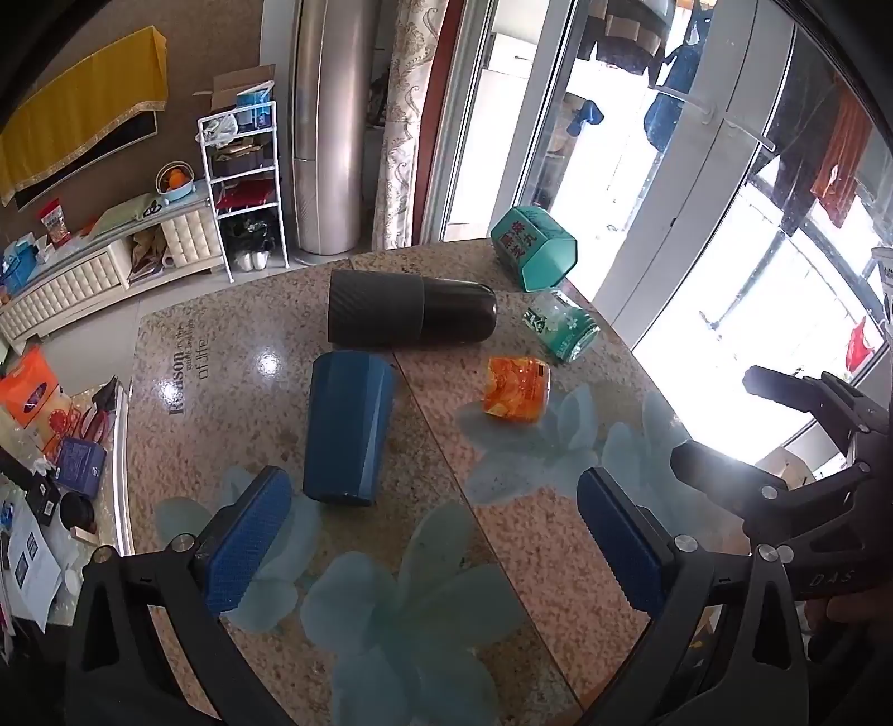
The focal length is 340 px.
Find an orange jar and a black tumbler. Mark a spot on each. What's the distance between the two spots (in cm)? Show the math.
Orange jar: at (515, 387), depth ≈ 30.2 cm
Black tumbler: at (410, 306), depth ≈ 32.7 cm
Difference across the image ≈ 12.4 cm
Depth difference = 32.7 - 30.2 = 2.5 cm
Straight-line distance = sqrt(difference across the image^2 + depth difference^2) = sqrt(12.4^2 + 2.5^2) = 12.6 cm
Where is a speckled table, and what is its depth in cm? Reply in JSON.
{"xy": [458, 558], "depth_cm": 25.7}
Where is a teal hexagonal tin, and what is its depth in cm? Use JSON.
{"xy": [532, 248], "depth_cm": 41.9}
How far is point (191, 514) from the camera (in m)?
0.229
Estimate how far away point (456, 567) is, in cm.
25.2
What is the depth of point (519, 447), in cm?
33.0
